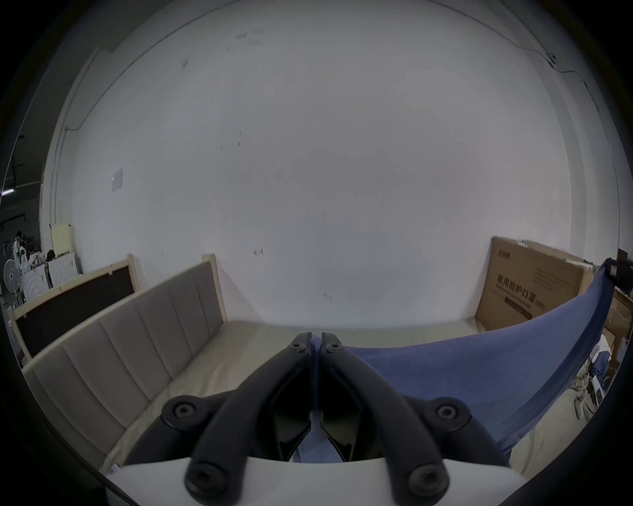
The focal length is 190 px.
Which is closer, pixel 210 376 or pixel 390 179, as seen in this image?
pixel 210 376

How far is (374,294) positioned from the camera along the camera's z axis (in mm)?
863

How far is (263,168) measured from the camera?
78.0 cm

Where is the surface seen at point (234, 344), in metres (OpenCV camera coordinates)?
(-0.382, 0.424, 0.754)

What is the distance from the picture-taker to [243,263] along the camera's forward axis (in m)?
0.899

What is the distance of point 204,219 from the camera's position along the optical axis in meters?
0.867

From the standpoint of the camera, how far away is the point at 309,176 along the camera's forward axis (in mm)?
769

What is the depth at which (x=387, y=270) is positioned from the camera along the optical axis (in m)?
0.829

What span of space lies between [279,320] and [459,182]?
1.163 meters

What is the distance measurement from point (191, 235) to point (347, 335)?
984mm

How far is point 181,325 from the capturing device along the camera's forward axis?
1.977 feet

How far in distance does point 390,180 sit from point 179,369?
3.941ft

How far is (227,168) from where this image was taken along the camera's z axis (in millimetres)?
794

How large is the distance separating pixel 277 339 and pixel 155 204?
1118 mm

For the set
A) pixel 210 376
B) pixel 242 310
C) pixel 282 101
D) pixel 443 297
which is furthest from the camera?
pixel 242 310

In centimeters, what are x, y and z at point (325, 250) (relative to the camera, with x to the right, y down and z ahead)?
(3.8, -1.6, 83.9)

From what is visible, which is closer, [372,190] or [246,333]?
[372,190]

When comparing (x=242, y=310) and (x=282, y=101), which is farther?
(x=242, y=310)

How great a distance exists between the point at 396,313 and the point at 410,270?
0.241 metres

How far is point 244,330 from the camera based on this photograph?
0.874m

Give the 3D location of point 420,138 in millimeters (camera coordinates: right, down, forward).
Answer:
(476, -530, 667)

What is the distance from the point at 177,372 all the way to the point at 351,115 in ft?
4.337

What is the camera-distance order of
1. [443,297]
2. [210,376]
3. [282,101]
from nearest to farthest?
[210,376]
[282,101]
[443,297]
